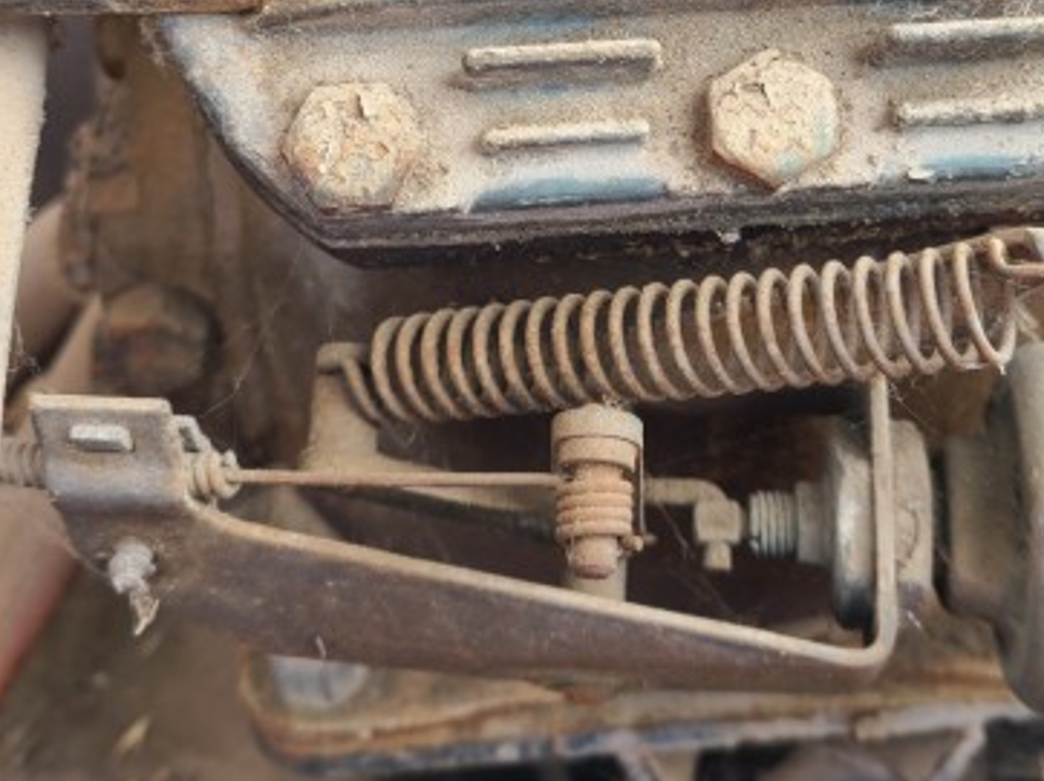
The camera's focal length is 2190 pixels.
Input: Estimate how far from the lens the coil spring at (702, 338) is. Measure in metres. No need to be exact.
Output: Roughly 0.30m.
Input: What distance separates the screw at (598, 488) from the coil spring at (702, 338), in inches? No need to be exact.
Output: Just about 1in.
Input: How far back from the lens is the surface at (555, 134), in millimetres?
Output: Estimated at 307mm.
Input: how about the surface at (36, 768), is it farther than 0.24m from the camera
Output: yes
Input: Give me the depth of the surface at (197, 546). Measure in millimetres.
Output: I'd estimate 298mm.
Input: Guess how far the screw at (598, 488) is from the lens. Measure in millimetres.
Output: About 296mm.
